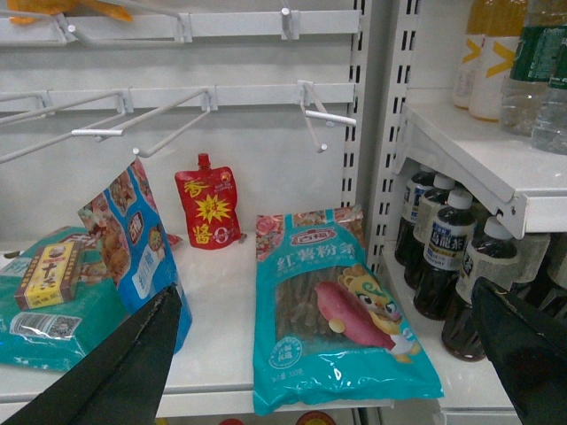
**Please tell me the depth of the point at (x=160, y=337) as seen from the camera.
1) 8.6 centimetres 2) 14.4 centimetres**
1

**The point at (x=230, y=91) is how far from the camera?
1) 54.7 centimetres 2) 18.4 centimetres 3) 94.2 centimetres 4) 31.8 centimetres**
1

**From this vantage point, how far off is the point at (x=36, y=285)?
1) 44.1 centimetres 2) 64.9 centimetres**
1

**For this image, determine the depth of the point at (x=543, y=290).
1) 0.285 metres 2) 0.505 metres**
2

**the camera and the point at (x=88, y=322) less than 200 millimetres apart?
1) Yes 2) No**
2

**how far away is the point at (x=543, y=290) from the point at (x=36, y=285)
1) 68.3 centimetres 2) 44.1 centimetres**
1

